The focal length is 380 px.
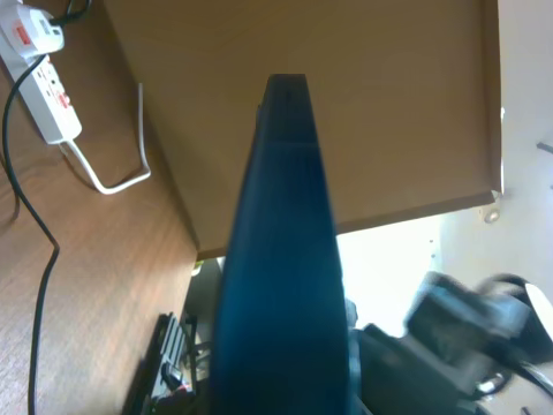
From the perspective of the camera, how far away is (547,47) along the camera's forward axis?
7.646 feet

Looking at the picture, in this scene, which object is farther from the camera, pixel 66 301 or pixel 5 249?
pixel 66 301

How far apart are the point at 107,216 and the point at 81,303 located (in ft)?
0.517

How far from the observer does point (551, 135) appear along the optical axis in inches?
100.14

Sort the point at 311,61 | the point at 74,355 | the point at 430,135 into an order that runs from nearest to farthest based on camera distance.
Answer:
the point at 74,355 → the point at 311,61 → the point at 430,135

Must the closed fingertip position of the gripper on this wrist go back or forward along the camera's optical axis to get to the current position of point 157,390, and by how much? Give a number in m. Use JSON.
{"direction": "back", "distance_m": 0.036}

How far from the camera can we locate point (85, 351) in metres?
0.452

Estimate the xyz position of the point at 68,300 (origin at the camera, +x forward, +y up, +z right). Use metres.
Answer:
(0.445, -0.109, -0.244)

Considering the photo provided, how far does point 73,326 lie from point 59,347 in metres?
0.034

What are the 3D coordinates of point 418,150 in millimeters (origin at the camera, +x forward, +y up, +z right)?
(878, 136, 339)

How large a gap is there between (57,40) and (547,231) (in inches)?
132.14

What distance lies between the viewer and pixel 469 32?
78.3cm

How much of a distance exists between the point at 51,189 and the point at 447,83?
2.596 ft

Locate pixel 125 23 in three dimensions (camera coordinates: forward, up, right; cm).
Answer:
(79.8, 38.9, -32.0)

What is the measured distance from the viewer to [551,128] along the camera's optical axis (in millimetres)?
2527

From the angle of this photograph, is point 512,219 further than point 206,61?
Yes

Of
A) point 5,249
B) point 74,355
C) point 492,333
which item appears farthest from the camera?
point 74,355

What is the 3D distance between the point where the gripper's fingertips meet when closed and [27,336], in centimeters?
38.3

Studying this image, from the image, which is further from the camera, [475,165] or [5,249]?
[475,165]

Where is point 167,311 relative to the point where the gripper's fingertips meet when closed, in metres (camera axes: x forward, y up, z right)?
(0.620, -0.164, -0.208)

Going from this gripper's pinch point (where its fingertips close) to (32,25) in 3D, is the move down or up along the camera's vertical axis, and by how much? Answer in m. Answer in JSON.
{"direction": "up", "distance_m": 0.235}

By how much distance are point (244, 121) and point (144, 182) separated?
26.7 centimetres

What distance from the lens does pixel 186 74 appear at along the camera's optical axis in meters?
0.834

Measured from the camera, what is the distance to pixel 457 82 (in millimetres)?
821

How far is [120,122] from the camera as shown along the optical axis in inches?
28.06

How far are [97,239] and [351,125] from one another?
23.04 inches

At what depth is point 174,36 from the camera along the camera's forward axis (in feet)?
2.642
